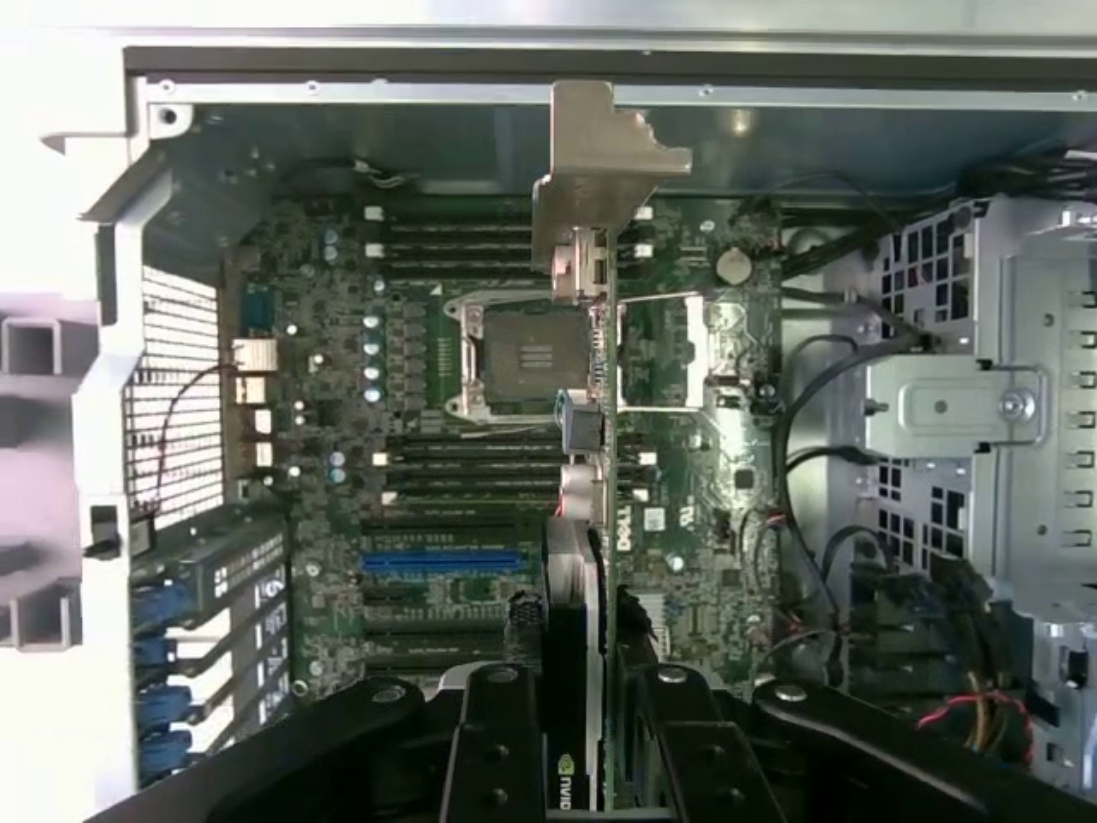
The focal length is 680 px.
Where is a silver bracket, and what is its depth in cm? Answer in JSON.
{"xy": [935, 403], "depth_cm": 31.4}
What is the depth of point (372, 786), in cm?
9.1
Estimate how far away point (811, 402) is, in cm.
40.0
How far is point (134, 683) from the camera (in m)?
0.240
